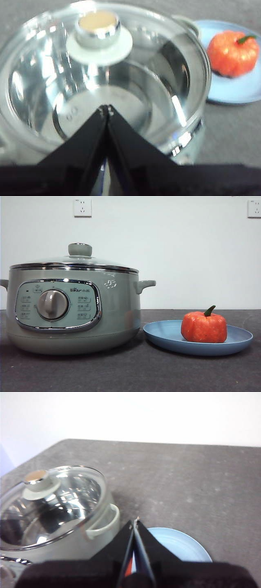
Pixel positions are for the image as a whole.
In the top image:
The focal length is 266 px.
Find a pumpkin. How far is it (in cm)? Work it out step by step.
Pixel: (232, 52)
Endpoints: (225, 76), (239, 32)
Size in the image = sqrt((239 - 225)**2 + (76 - 32)**2) = 46 px
True size ~ 7.7 cm
Depth = focal length * true size / size in the image = 266 * 7.7 / 46 = 44.5 cm
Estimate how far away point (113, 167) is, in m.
0.10
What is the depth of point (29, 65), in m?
0.34
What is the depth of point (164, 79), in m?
0.37
